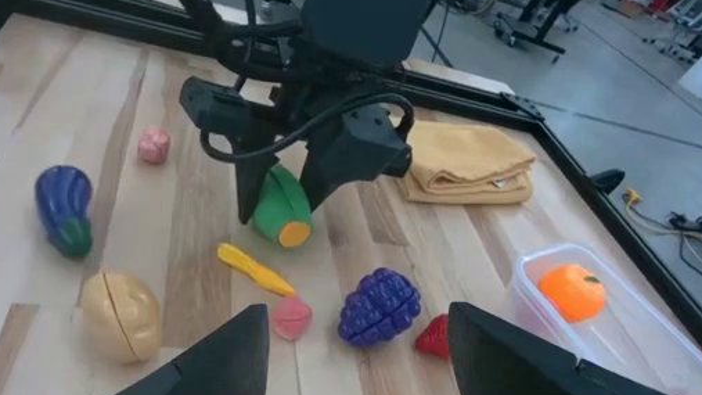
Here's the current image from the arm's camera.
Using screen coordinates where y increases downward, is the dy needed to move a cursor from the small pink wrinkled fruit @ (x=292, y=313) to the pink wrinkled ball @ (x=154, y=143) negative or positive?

negative

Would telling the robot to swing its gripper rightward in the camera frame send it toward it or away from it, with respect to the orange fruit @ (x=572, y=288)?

toward it

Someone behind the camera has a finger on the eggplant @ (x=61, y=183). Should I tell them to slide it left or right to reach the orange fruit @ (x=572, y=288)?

right

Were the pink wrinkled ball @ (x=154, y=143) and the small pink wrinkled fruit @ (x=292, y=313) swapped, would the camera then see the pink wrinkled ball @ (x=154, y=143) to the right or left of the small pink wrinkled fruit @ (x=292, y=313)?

right

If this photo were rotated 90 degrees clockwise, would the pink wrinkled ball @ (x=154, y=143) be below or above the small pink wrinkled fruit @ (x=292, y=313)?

above

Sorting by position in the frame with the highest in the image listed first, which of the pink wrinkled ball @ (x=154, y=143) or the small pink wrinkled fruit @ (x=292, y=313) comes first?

the pink wrinkled ball

